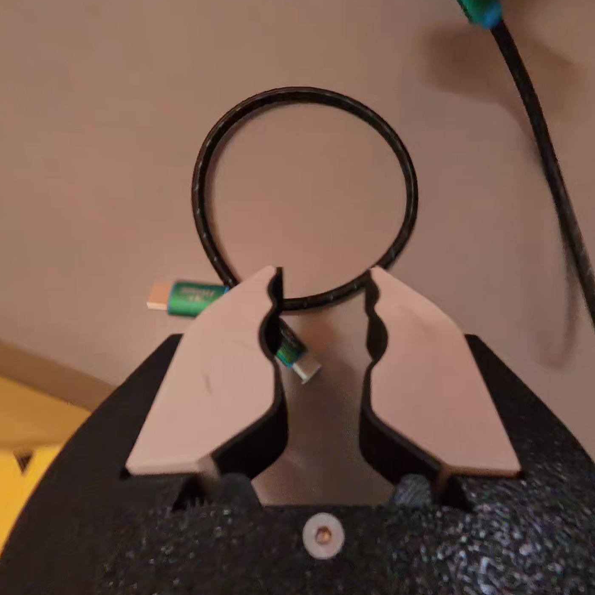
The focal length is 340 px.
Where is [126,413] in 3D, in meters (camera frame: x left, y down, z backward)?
(0.035, 0.024, -0.074)

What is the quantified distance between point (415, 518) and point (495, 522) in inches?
0.55

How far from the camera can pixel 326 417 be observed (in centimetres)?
18.3

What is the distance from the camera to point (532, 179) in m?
0.198

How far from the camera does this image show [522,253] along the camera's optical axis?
19.1cm

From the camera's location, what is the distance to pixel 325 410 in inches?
7.22

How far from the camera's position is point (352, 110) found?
21.0 centimetres

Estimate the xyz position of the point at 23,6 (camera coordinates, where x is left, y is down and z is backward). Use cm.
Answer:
(17.0, -18.3, -23.4)

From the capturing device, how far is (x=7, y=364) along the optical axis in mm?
197

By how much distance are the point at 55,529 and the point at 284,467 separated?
138 mm

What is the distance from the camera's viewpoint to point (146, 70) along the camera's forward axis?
223 mm

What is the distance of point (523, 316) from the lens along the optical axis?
0.185 metres

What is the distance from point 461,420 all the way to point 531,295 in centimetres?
16.0

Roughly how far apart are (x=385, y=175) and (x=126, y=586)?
0.681 ft

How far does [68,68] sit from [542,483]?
30.2 cm

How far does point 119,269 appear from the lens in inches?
7.98

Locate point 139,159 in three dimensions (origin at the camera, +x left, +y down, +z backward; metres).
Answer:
(0.092, -0.082, -0.213)
